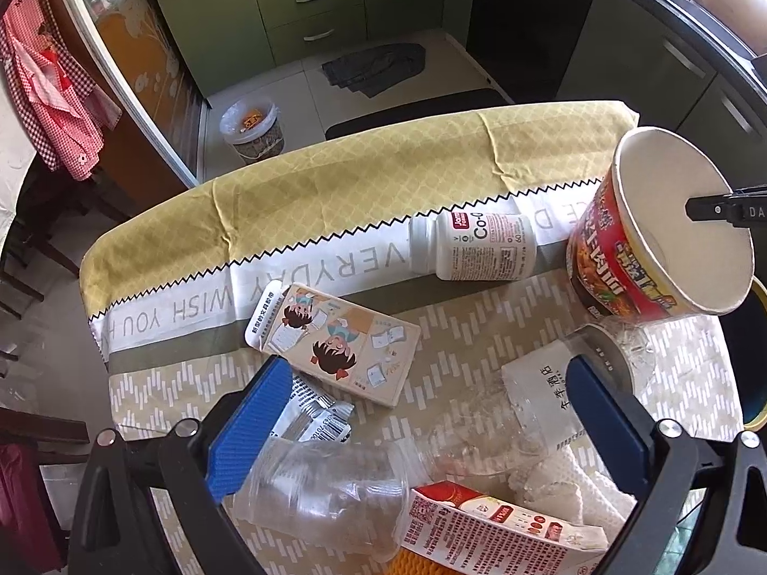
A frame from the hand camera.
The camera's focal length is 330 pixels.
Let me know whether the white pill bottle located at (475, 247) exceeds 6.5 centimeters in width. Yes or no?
no
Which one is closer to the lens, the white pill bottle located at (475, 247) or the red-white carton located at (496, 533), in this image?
the red-white carton
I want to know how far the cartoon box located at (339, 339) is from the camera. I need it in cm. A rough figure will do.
about 21 centimeters
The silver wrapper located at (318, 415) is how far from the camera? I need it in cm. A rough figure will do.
about 19 centimeters
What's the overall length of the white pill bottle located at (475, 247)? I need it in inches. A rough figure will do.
about 3 inches
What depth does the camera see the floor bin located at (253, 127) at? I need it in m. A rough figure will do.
about 1.04 meters
